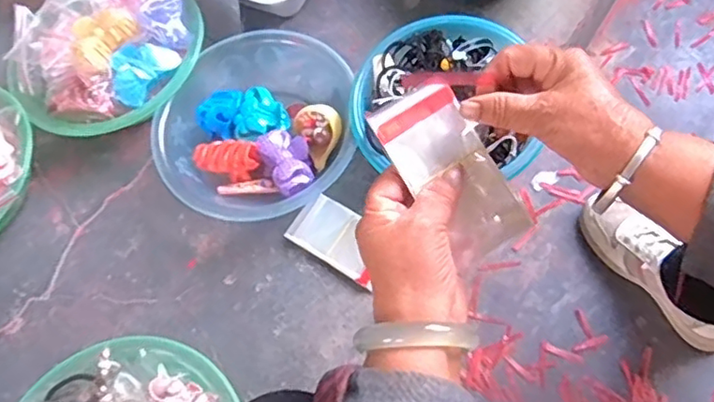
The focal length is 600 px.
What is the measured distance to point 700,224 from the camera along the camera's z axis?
32.6 cm

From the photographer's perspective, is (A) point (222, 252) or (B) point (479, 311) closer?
(A) point (222, 252)

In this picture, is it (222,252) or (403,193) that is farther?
(222,252)

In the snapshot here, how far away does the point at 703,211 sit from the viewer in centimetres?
32.2

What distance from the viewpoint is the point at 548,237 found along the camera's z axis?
0.86m

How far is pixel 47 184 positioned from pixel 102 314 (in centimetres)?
19.4

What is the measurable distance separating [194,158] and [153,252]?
119mm

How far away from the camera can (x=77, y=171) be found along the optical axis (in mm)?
788

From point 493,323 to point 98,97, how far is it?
1.894ft

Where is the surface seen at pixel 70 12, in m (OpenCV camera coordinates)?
(-0.359, -0.241, 0.773)

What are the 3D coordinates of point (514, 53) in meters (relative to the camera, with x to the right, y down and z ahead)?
(0.103, -0.096, 0.372)

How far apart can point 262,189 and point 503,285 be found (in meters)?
0.36

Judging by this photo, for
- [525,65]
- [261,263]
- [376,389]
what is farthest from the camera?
[261,263]

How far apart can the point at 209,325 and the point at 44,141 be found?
33.9 cm

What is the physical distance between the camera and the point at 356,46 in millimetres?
807

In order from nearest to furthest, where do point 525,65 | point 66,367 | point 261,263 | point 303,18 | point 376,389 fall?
point 376,389
point 525,65
point 66,367
point 261,263
point 303,18

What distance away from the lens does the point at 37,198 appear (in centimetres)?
78.4

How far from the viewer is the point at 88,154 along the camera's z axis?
0.79m

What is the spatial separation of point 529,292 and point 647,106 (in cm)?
35.8

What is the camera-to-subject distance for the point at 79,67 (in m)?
0.72

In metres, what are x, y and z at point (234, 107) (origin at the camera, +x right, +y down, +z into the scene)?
(-0.146, -0.116, 0.737)

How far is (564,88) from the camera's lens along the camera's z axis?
350 millimetres

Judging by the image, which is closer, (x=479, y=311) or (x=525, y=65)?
(x=525, y=65)
